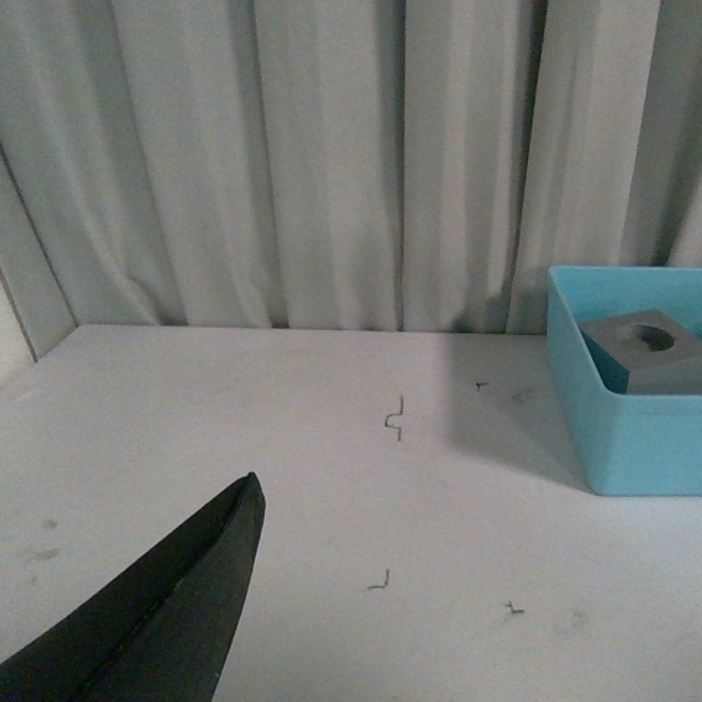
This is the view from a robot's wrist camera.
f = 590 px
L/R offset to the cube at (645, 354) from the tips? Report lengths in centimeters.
Right by 16.9 cm

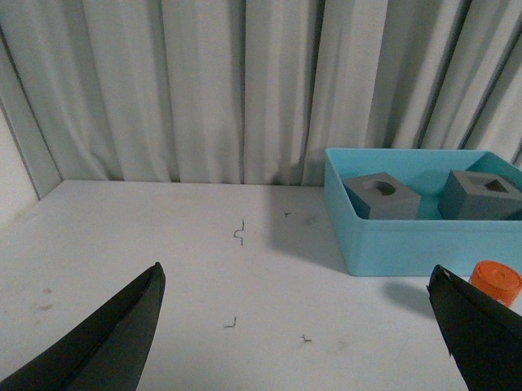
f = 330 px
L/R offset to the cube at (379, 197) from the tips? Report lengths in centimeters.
Right by 17.0 cm

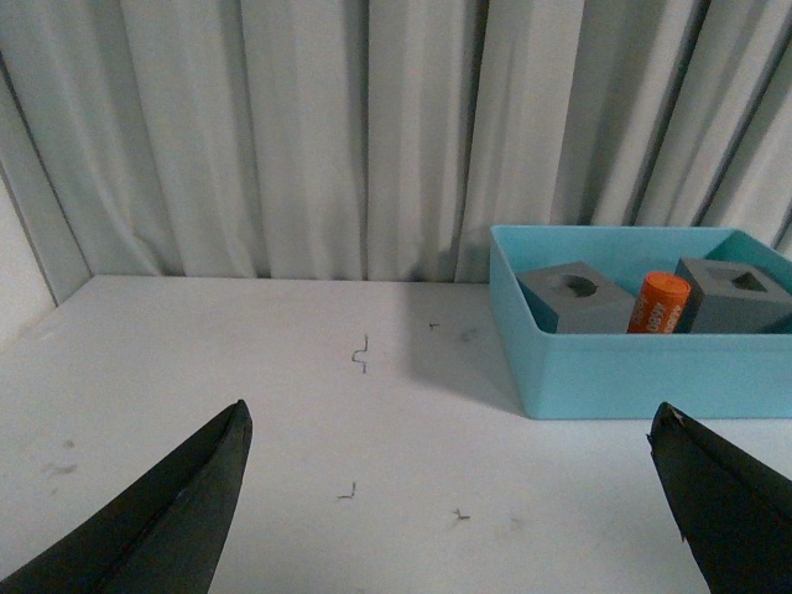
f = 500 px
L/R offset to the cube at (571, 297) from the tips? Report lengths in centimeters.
Right by 16.7 cm

